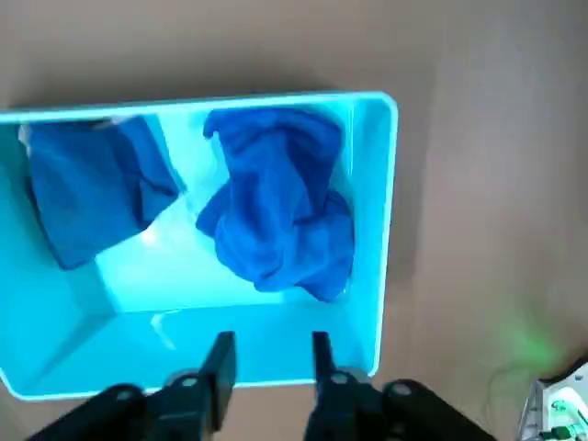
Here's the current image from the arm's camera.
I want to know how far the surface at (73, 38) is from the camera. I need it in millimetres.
281 mm

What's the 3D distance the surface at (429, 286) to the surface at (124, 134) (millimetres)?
344 mm

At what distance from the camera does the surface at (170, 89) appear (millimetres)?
300 mm

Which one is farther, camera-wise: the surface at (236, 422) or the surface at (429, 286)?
the surface at (236, 422)

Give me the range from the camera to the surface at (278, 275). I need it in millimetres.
303 mm

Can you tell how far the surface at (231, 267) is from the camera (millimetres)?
301 mm

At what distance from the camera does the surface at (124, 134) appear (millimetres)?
300 mm

